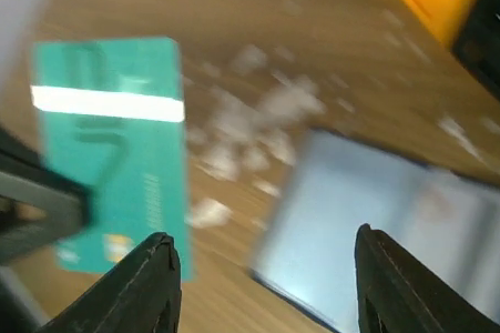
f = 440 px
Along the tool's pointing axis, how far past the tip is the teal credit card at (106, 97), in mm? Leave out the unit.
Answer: 60
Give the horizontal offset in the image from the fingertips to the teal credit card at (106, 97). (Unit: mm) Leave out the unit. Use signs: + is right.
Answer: -54
